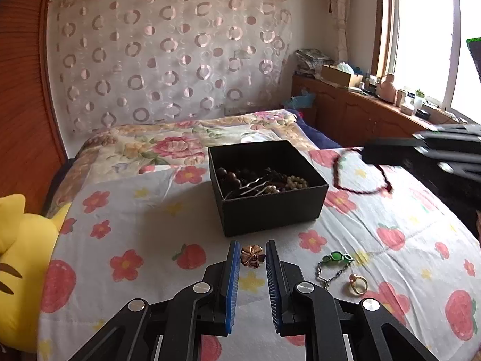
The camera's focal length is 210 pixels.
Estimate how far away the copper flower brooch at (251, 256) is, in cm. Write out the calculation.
Physical size ≈ 1.5 cm
Edge pixels: (249, 267), (254, 244)
Size in pixels = √((254 − 249)² + (267 − 244)²) = 24 px
Distance from the camera = focal length × physical size / size in pixels = 210 × 1.5 / 24 = 13.1 cm
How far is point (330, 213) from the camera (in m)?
0.29
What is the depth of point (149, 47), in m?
1.38
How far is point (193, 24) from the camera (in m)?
1.40
